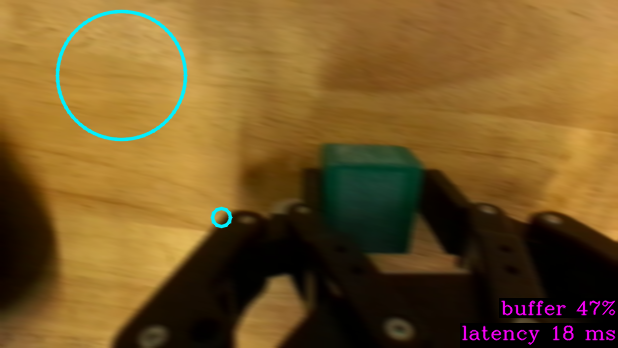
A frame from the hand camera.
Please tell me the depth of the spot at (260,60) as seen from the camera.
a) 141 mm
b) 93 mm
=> a
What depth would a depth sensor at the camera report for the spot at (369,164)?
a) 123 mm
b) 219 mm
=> a
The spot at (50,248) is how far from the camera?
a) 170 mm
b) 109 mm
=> a
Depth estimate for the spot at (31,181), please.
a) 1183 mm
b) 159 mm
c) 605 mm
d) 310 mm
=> b
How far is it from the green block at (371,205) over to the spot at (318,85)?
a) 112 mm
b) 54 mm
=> b
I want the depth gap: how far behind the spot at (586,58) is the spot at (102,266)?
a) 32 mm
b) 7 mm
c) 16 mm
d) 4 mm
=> a
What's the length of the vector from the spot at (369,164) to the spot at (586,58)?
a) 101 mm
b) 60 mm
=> a
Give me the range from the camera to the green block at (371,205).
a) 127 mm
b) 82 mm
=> a
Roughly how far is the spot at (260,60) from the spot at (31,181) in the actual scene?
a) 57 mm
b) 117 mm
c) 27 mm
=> b
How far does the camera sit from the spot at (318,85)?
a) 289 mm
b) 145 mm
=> b
